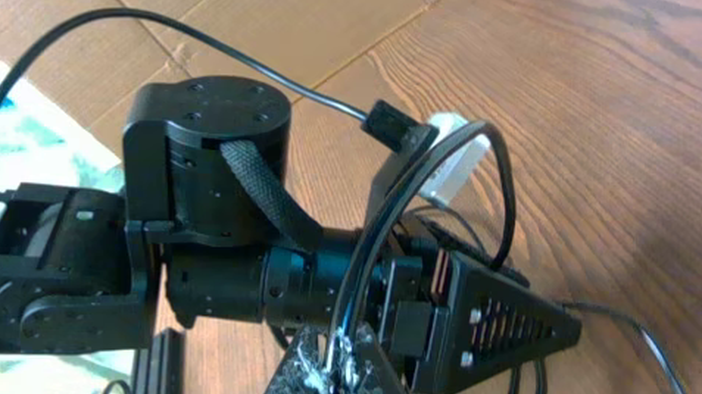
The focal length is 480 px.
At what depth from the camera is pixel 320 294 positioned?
0.756 feet

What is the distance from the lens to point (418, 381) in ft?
0.721

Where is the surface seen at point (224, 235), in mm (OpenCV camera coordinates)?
(-57, 17, 210)

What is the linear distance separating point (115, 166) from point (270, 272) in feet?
2.361

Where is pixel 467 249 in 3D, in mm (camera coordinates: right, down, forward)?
(63, 29, 267)

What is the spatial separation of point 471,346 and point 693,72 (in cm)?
37.3

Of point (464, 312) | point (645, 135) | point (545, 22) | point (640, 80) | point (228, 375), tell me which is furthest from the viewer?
point (545, 22)

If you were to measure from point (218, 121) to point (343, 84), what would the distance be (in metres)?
0.612

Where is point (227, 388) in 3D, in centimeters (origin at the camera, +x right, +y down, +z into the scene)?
(-12.9, 20.0, 48.8)

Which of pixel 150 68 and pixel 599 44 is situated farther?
pixel 150 68

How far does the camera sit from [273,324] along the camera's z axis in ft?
0.768

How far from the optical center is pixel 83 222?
222 millimetres

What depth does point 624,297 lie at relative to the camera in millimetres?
345

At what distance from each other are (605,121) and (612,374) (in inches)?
9.39

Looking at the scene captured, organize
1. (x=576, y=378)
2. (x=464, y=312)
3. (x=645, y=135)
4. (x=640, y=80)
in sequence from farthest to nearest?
1. (x=640, y=80)
2. (x=645, y=135)
3. (x=576, y=378)
4. (x=464, y=312)

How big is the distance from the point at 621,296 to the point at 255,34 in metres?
0.629

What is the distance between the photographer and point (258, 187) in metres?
0.192

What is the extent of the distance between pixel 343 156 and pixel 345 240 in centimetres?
41.0

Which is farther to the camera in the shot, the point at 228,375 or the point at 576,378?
the point at 228,375

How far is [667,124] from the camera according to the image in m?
0.418

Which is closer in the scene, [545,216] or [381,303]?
[381,303]

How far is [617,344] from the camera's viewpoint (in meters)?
0.328

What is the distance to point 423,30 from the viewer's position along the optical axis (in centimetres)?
75.4
